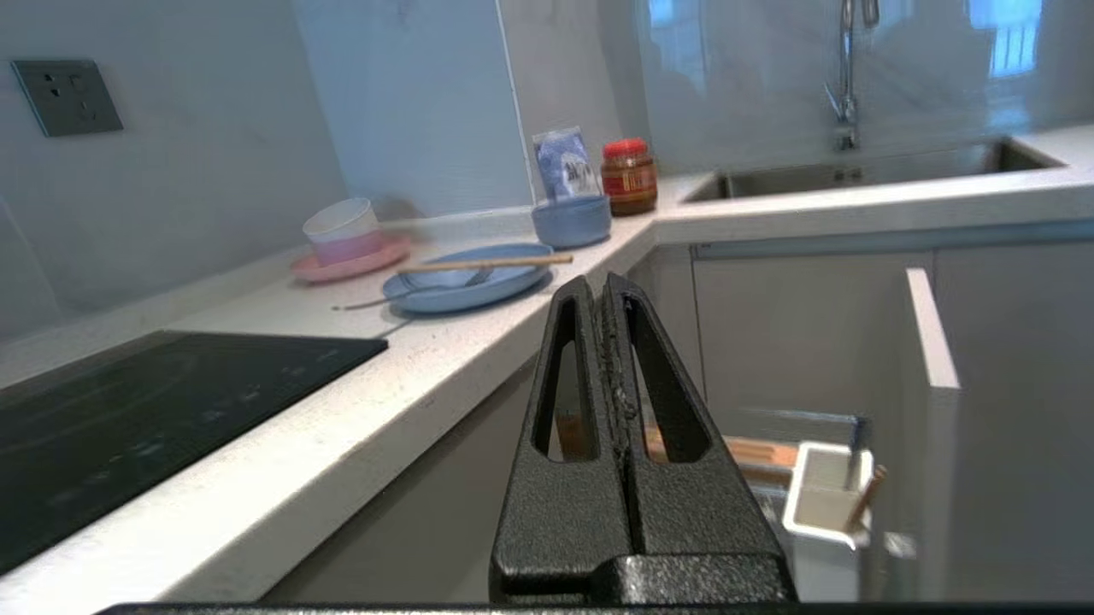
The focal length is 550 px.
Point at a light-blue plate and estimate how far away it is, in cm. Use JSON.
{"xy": [434, 295], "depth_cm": 55.5}
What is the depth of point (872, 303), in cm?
75.5
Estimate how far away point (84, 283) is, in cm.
75.0
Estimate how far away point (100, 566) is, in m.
0.277
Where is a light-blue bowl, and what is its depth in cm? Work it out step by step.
Position in the image: (571, 220)
Edge pixels: (535, 228), (610, 217)
Apparent size = √((610 − 535)² + (228 − 217)²) = 76 px
Physical size ≈ 10.5 cm
Distance from the camera = focal length × physical size / apparent size = 550 × 10.5 / 76 = 76.0 cm
